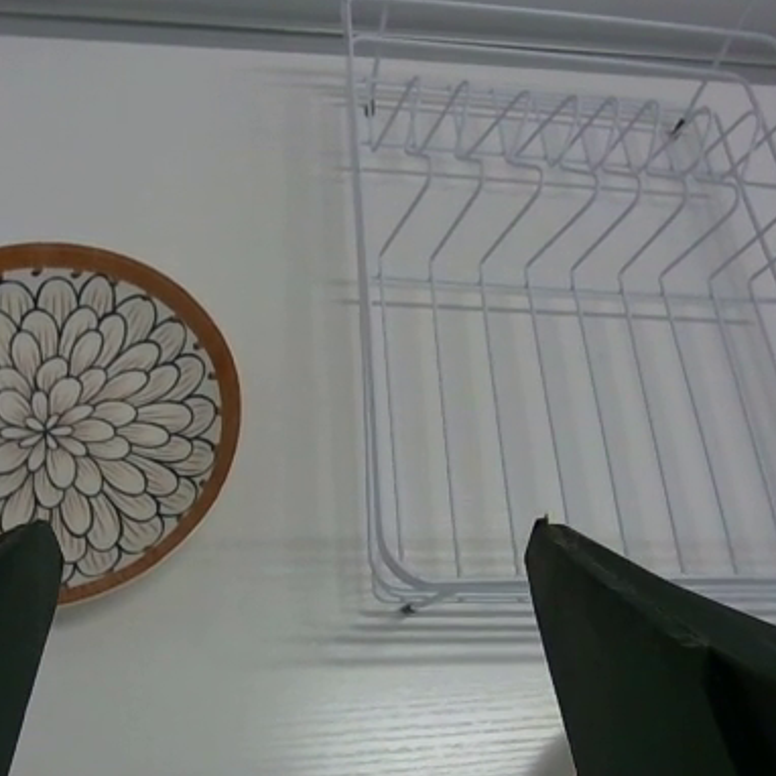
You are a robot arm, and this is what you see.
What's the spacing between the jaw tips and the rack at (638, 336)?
Approximately 0.420 m
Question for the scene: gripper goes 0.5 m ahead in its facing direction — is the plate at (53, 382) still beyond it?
No
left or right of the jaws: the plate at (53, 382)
Left
